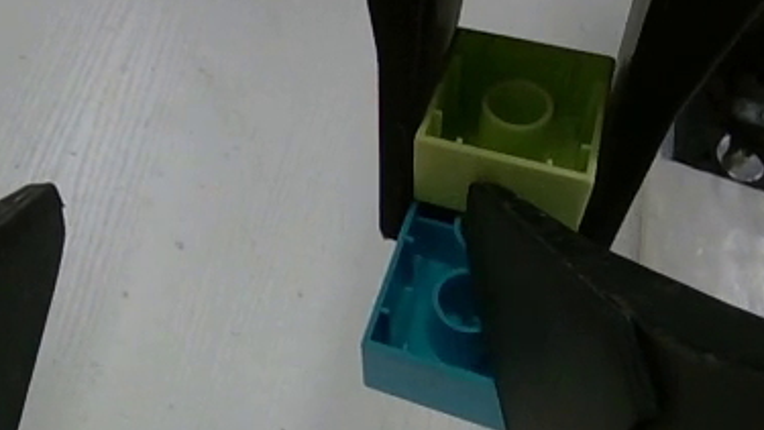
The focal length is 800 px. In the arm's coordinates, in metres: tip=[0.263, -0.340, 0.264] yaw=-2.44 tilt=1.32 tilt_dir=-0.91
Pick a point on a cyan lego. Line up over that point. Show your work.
Cyan lego: at (432, 318)
Going straight down, the gripper lands at: (205, 370)
Offset right in the picture ≈ 0.033 m
Offset up in the picture ≈ -0.020 m (measured in the arm's xy plane; from this camera angle, the point appears above the landing spot)
Picture right, in the arm's axes = (cos(yaw), sin(yaw)) = (cos(-2.44), sin(-2.44)) = (-0.764, -0.645)
Picture up, in the arm's axes = (-sin(yaw), cos(yaw)) = (0.645, -0.764)
Move = offset right × picture right + offset up × picture up = 0.033 × (-0.764, -0.645) + (-0.020) × (0.645, -0.764) = (-0.038, -0.006) m
New position = tip + move = (0.263, -0.340) + (-0.038, -0.006) = (0.225, -0.346) m
Length of the move = √((-0.038)² + (-0.006)²) = 0.038 m
Lined up before the move (within 0.02 m)? 0.038 ≥ 0.02, so no
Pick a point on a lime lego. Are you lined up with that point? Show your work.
Lime lego: at (514, 125)
Going straight down, the gripper lands at: (205, 370)
Offset right in the picture ≈ 0.047 m
Offset up in the picture ≈ 0.012 m
Picture right, in the arm's axes = (cos(yaw), sin(yaw)) = (cos(-2.44), sin(-2.44)) = (-0.764, -0.645)
Picture up, in the arm's axes = (-sin(yaw), cos(yaw)) = (0.645, -0.764)
Move = offset right × picture right + offset up × picture up = 0.047 × (-0.764, -0.645) + 0.012 × (0.645, -0.764) = (-0.028, -0.039) m
New position = tip + move = (0.263, -0.340) + (-0.028, -0.039) = (0.235, -0.379) m
Length of the move = √((-0.028)² + (-0.039)²) = 0.048 m
Lined up (within 0.02 m)? 0.048 ≥ 0.02, so no
